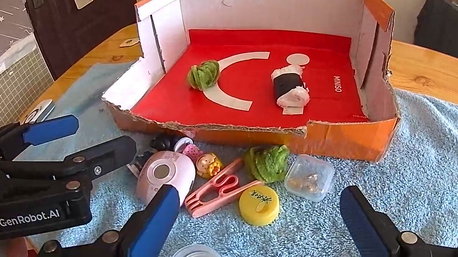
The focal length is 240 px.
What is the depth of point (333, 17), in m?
0.30
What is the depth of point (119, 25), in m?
1.31
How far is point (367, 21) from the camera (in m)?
0.26
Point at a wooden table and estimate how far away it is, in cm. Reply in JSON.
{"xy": [451, 79], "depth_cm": 30.6}
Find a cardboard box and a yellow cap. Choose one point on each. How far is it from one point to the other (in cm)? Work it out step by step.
Cardboard box: at (347, 141), depth ~ 17.4 cm
Yellow cap: at (259, 206), depth ~ 16.2 cm
Offset across the image ~ 8.2 cm
Depth offset = 17.4 - 16.2 = 1.2 cm
Total distance = sqrt(offset across the image**2 + depth offset**2) = sqrt(8.2**2 + 1.2**2) = 8.3 cm
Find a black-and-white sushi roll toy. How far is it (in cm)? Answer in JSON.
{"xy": [290, 90], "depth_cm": 23.8}
